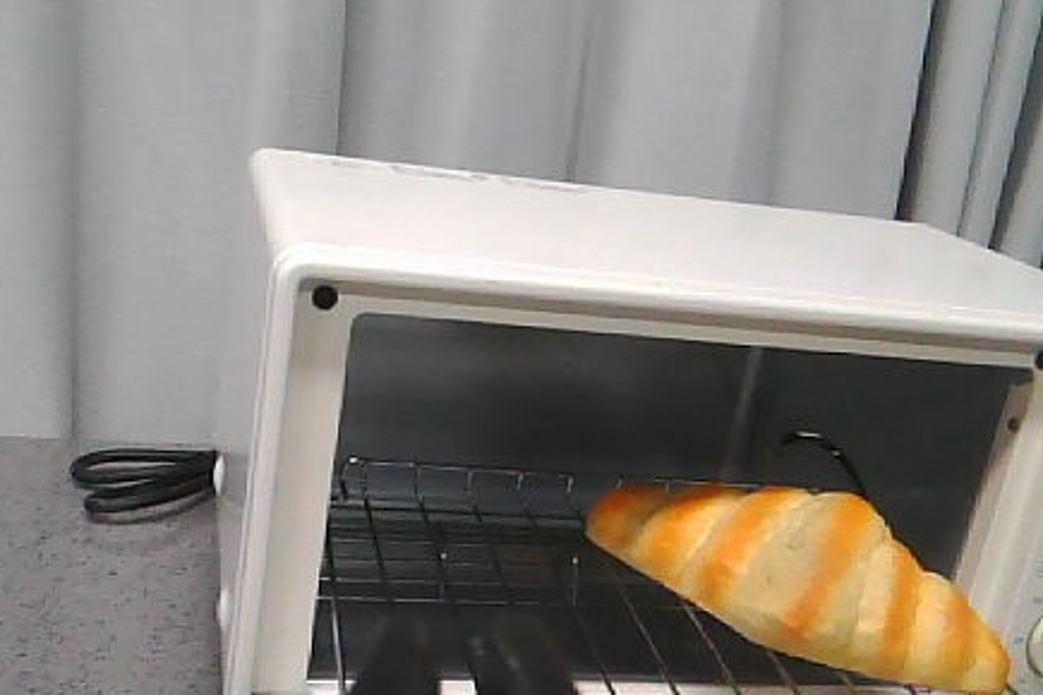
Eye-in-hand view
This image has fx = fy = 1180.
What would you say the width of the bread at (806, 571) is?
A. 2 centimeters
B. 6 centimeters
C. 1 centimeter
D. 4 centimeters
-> B.
